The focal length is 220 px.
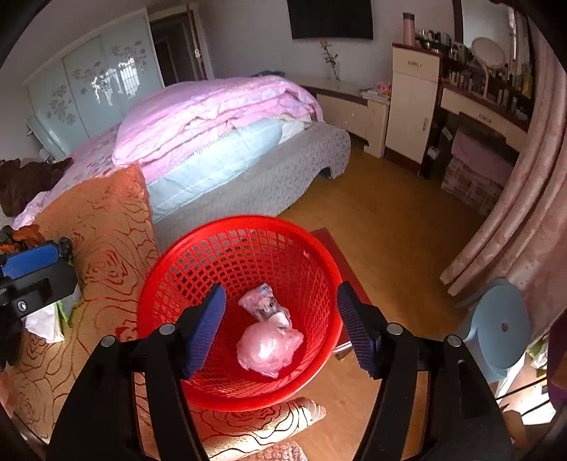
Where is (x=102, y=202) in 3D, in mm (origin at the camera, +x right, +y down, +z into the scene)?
(-270, -47, 245)

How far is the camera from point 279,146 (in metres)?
0.90

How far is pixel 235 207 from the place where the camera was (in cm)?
82.0

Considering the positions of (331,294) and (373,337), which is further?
(331,294)

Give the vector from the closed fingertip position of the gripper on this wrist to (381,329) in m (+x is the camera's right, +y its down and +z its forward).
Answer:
(0.038, 0.001, -0.056)

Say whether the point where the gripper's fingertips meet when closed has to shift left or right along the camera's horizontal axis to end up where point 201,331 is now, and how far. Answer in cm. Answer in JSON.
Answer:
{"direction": "left", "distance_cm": 3.4}

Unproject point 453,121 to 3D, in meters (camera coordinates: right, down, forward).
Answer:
(1.087, -0.708, 0.920)

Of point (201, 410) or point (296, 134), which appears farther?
point (296, 134)

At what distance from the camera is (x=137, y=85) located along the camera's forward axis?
2220mm

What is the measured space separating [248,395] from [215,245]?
7.04 inches

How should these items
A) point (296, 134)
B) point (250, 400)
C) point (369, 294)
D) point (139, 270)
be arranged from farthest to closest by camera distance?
point (296, 134)
point (369, 294)
point (139, 270)
point (250, 400)

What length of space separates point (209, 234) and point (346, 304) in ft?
0.64

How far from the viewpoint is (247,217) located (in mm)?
252

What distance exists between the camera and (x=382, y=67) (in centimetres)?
112.9

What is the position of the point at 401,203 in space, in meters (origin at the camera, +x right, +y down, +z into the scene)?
(0.619, -0.156, 0.999)

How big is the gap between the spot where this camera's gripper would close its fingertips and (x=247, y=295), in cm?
20.6

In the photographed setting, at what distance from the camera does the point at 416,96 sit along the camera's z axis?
2.738ft

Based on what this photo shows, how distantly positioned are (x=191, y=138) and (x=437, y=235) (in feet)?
3.66

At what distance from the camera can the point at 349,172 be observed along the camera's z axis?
3.926ft

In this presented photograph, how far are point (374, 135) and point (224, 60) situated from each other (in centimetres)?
307.3

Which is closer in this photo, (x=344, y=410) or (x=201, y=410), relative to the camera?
(x=201, y=410)

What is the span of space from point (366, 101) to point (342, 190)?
0.65 m

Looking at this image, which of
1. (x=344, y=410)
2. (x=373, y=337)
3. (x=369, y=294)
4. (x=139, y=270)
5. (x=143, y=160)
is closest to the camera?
(x=373, y=337)

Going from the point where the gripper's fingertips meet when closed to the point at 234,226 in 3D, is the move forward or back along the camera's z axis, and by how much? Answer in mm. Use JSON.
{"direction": "forward", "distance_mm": 126}

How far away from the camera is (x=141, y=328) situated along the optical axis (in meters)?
0.17

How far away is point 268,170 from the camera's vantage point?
0.84 metres

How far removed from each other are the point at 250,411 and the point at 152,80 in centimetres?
389.0
